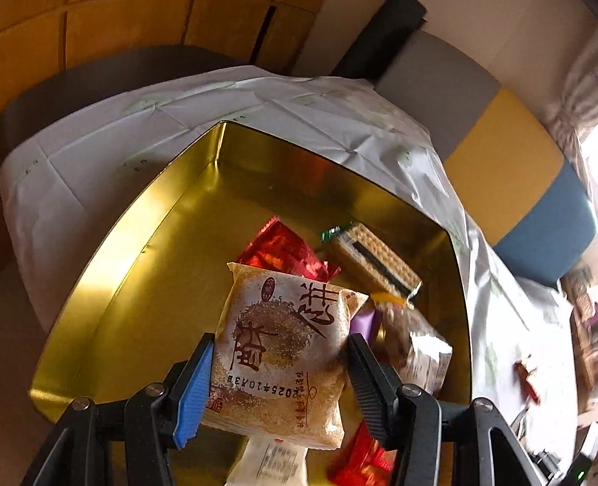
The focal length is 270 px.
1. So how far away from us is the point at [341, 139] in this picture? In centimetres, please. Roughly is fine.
It's roughly 40 cm from the lens.
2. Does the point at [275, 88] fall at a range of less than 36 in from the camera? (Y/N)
Y
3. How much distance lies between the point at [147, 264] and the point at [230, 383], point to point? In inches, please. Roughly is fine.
The distance is about 5 in.
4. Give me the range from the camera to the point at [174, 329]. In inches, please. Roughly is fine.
6 in, roughly.
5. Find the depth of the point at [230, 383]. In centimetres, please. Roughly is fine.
That's 9 cm.
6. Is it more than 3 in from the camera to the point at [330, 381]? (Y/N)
Y
